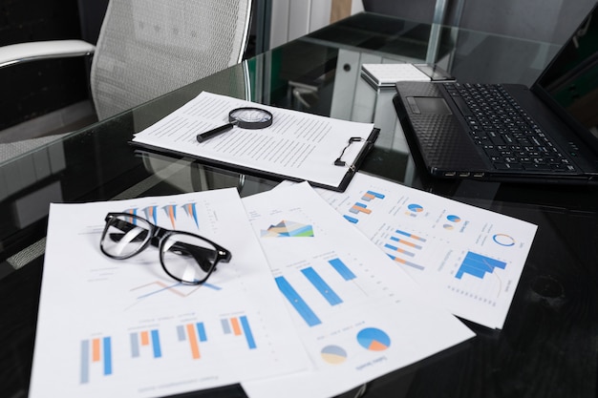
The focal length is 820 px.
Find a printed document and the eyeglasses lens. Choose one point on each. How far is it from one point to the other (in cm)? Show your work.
Printed document: pixel (442, 243), depth ≈ 89.0 cm
Eyeglasses lens: pixel (188, 258), depth ≈ 83.3 cm
Difference in the image plane ≈ 26.9 cm
Depth difference = 89.0 - 83.3 = 5.7 cm
Total distance = √(difference in the image plane² + depth difference²) = √(26.9² + 5.7²) = 27.5 cm
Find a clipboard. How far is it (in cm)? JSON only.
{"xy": [264, 145], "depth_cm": 106.7}
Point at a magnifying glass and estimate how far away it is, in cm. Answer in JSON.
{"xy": [241, 121], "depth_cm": 111.6}
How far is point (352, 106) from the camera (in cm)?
126.0
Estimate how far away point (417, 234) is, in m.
0.904
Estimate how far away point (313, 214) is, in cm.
92.2
